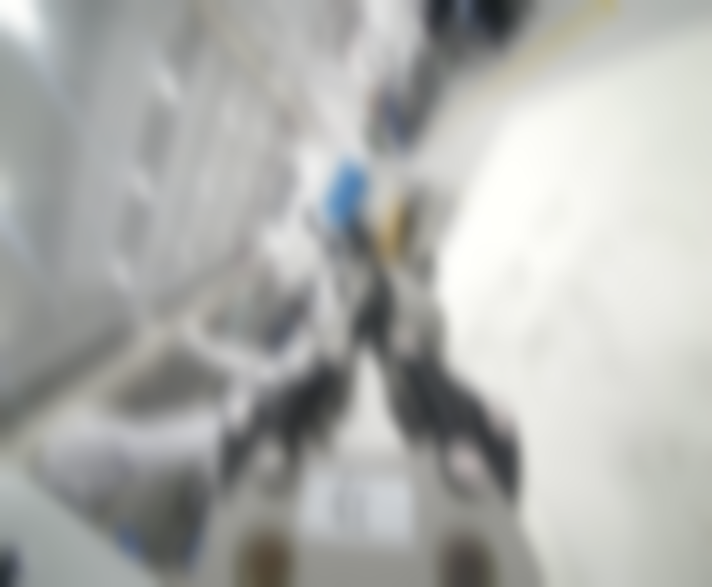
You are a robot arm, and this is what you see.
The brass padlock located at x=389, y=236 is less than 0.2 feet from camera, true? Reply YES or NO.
NO

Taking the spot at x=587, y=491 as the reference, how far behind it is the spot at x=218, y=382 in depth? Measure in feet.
~16.0 feet

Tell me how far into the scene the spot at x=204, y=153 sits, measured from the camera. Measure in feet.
~14.6 feet

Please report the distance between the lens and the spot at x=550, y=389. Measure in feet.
~0.7 feet

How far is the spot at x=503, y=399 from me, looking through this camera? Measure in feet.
~0.9 feet

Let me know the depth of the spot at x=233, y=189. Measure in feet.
~18.1 feet

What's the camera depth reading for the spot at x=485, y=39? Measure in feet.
~11.4 feet

